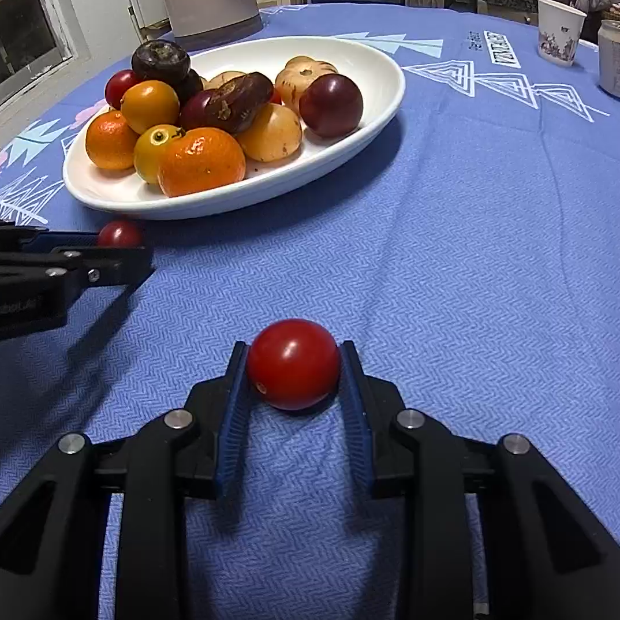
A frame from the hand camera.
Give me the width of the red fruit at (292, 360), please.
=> 0.029 meters.
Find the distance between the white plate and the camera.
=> 0.235 meters.
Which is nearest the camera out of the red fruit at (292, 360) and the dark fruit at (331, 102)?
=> The red fruit.
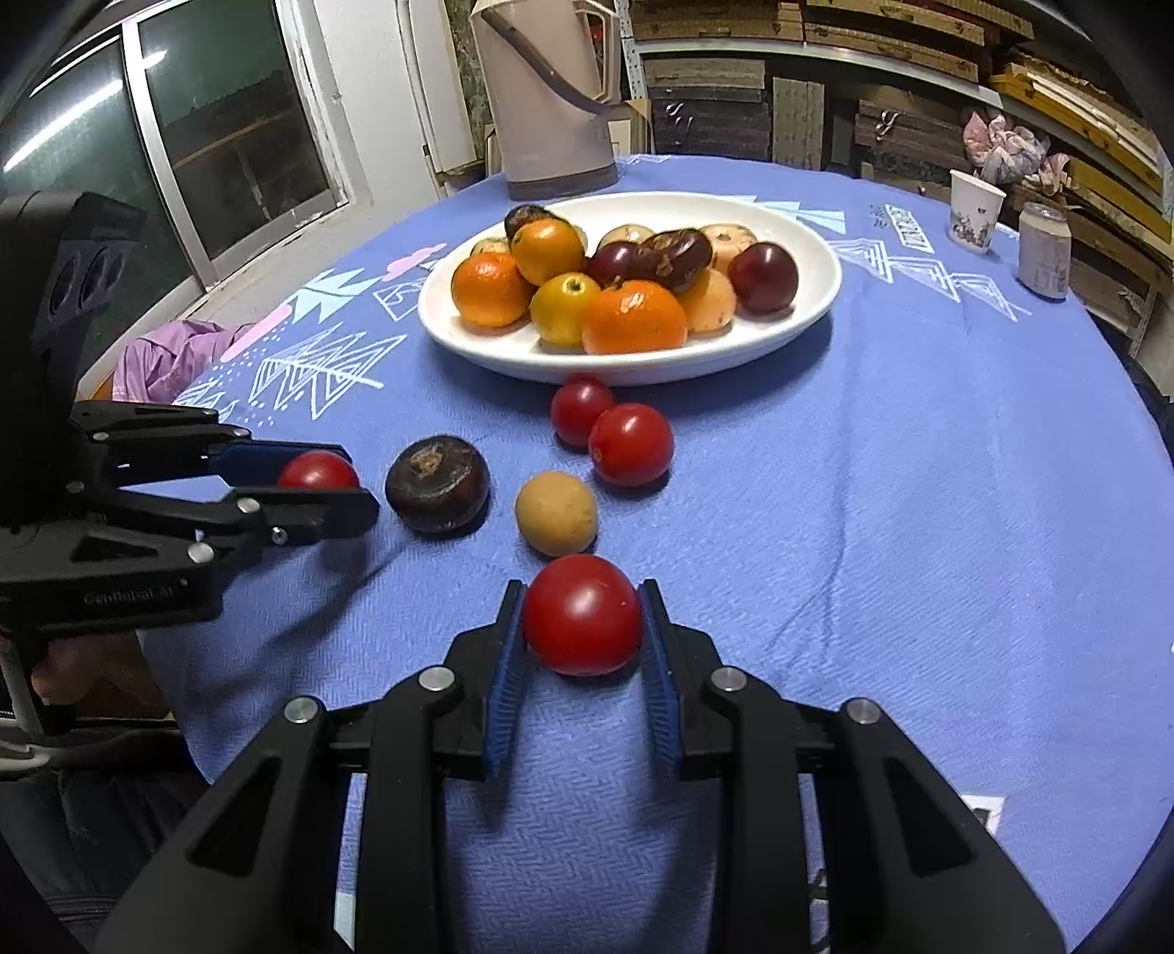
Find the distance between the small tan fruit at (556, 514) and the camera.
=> 0.141 meters.
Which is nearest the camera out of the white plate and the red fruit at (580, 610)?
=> The red fruit.
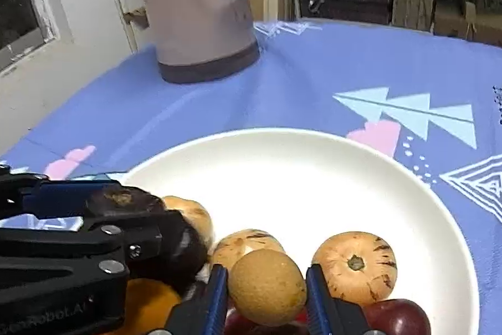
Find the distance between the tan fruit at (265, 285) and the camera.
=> 0.109 meters.
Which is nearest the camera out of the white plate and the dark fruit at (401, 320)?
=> The dark fruit.
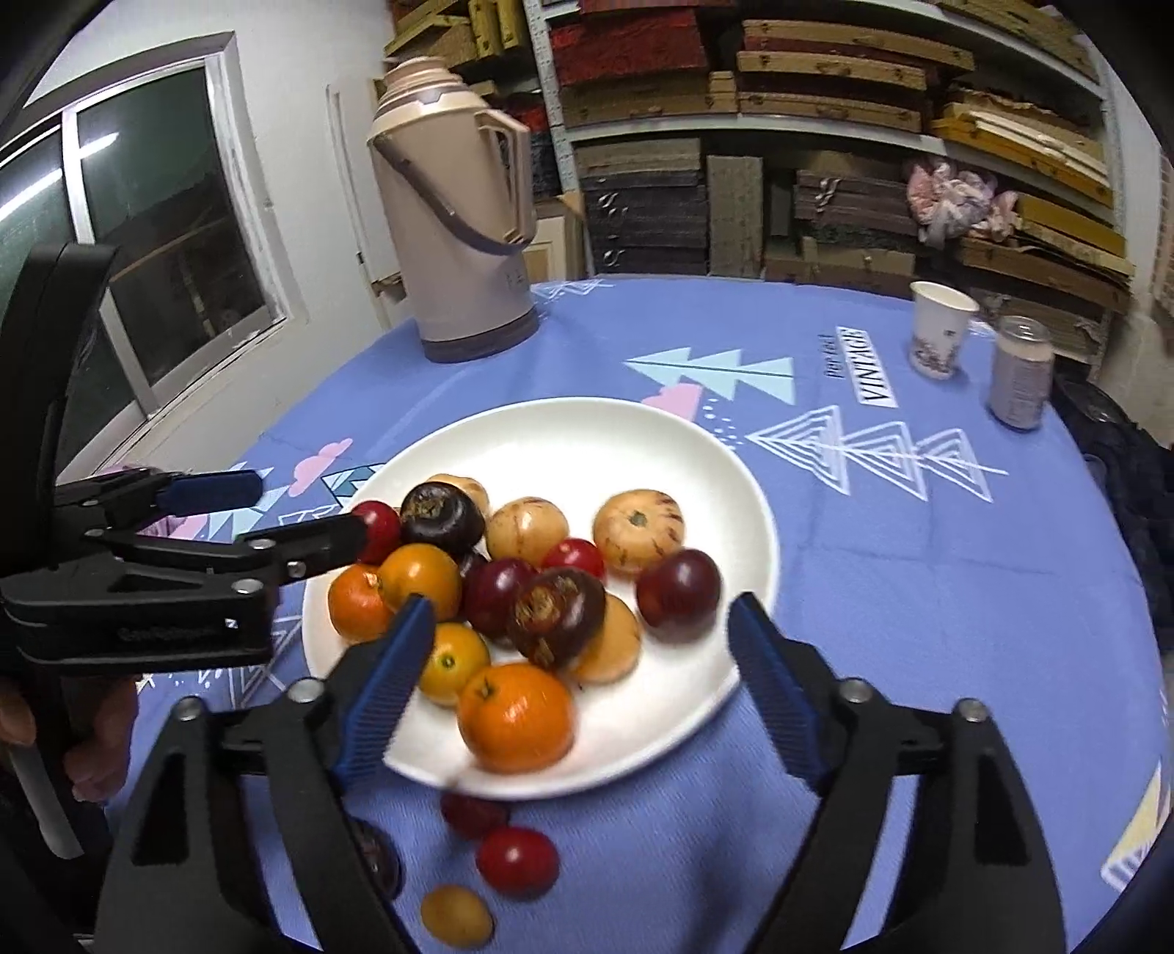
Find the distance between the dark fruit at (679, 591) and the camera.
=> 0.179 meters.
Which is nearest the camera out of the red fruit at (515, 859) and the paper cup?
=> The red fruit.
